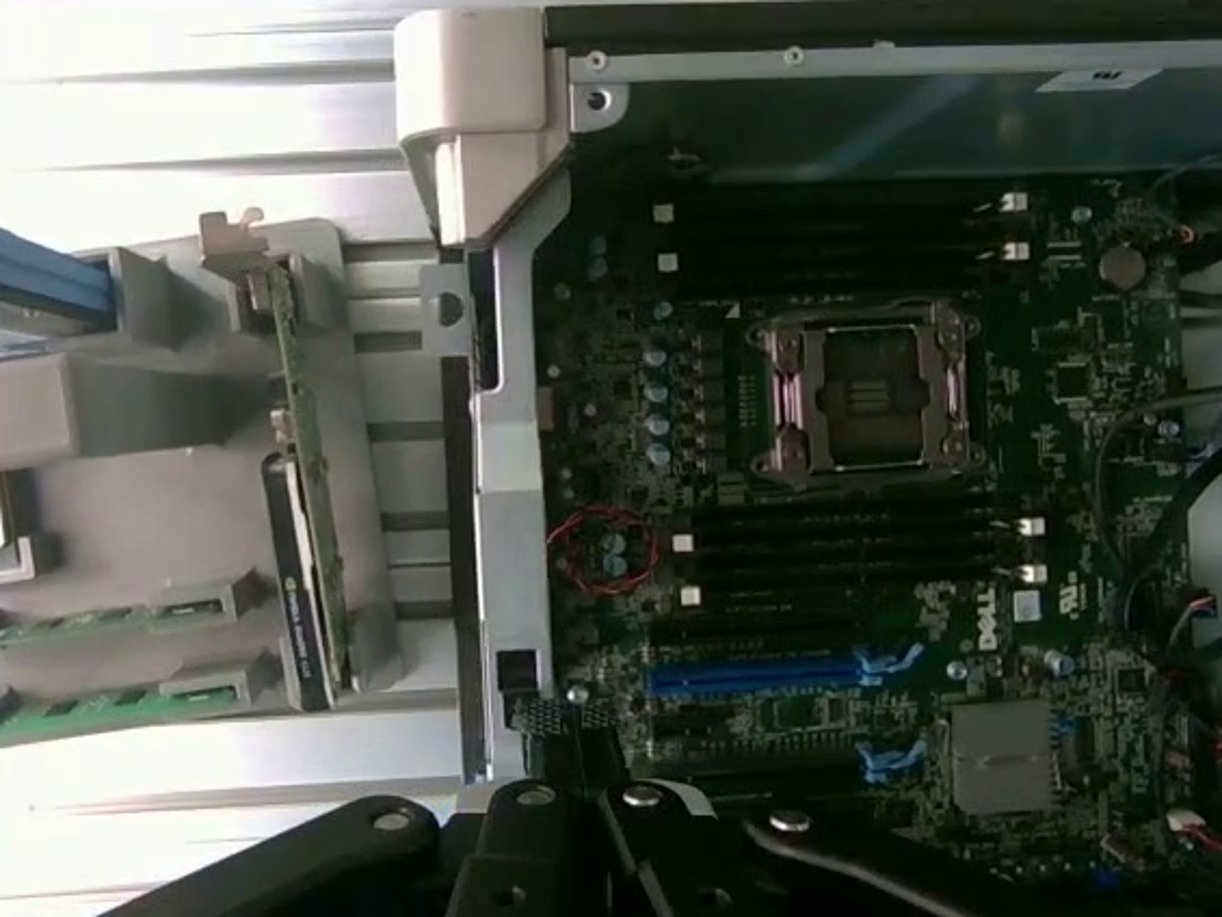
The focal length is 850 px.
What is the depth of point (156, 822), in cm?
37.4
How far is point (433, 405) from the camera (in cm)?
37.7
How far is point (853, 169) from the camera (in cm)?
34.5
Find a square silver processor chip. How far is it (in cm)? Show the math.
Pixel: (1002, 745)
Edge pixels: (1002, 703), (1002, 812)
Span in pixels = 812 - 703 = 109 px
Real span ≈ 4.6 cm
Distance from the camera = focal length · real span / span in pixels = 850 · 4.6 / 109 = 35.9 cm
